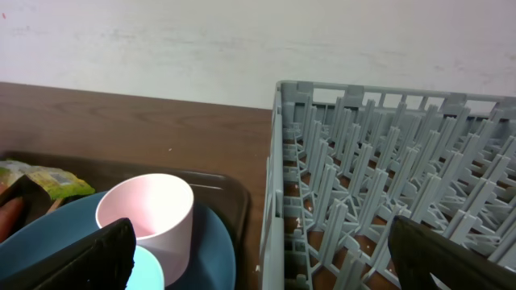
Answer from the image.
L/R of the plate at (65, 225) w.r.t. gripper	Left
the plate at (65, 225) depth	25.0 cm
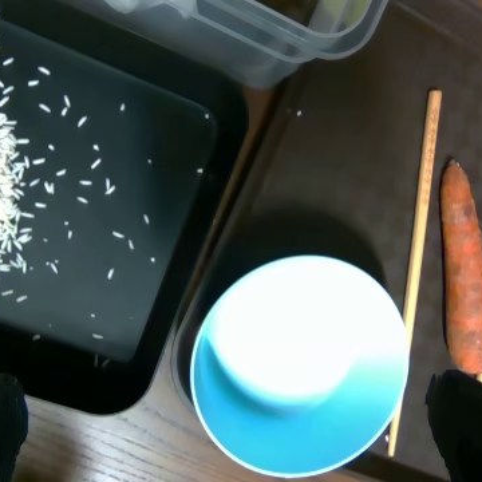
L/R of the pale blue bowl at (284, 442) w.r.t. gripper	Right
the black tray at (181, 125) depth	25.2 cm
